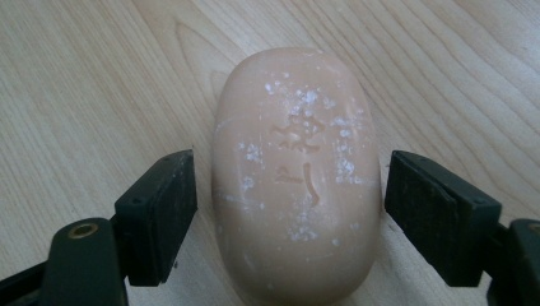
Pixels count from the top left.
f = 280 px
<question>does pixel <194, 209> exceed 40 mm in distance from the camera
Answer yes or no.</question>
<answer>yes</answer>
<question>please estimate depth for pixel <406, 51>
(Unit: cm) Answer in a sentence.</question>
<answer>Pixel <406, 51> is at a depth of 12.4 cm.</answer>
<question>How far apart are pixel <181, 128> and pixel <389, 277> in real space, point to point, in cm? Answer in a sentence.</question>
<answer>In the real scene, pixel <181, 128> and pixel <389, 277> are separated by 10.1 cm, point to point.</answer>
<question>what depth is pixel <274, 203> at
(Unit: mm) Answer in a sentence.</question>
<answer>Pixel <274, 203> is at a depth of 84 mm.</answer>
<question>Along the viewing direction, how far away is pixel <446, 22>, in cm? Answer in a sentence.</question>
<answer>The estimated depth of pixel <446, 22> from the camera is 12.7 cm.</answer>
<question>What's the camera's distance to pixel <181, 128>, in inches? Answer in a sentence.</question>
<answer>In this image, the depth of pixel <181, 128> is roughly 4.6 in.</answer>
